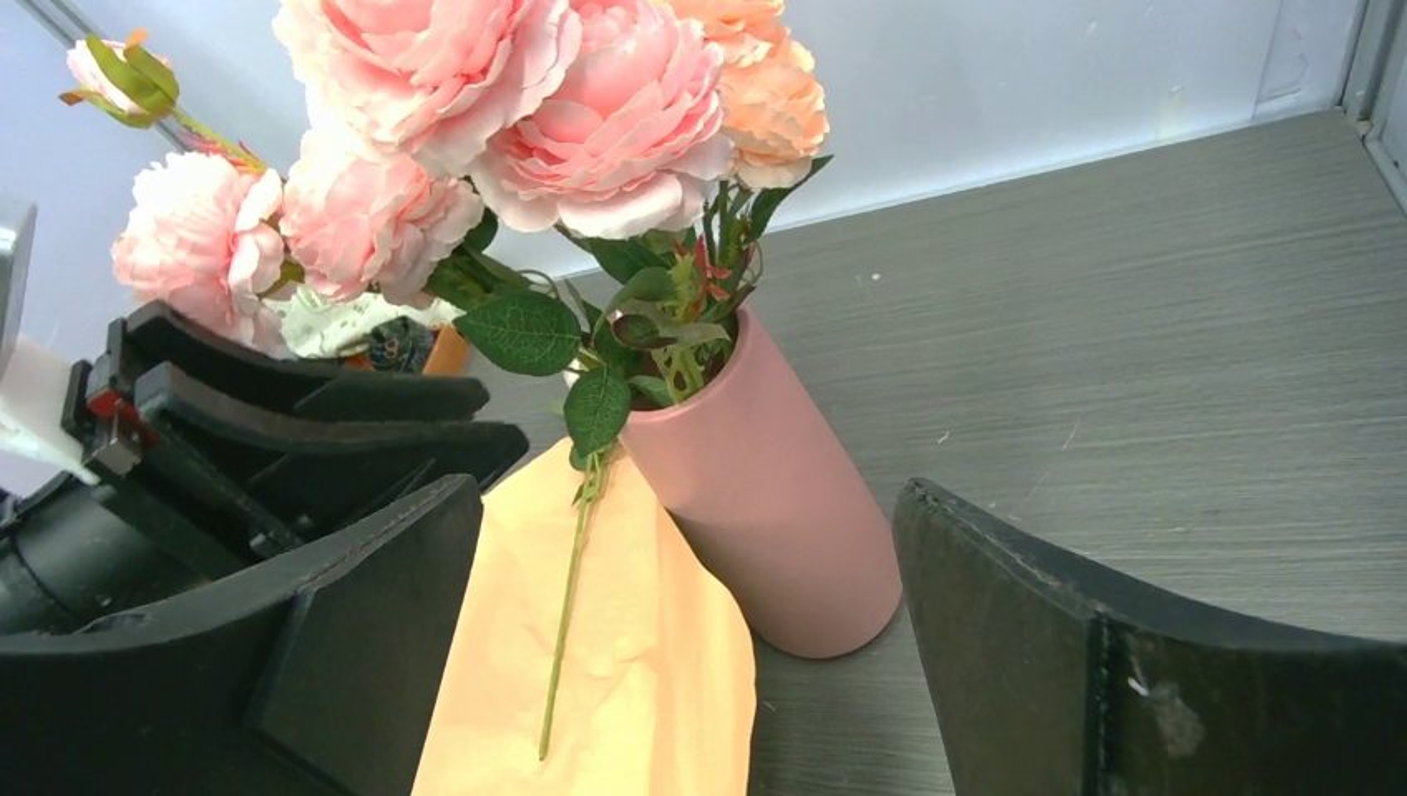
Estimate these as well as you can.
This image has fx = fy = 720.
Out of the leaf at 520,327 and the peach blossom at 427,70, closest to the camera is the peach blossom.
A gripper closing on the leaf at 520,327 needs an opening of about 1.6 inches.
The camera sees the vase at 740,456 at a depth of 13.7 inches.
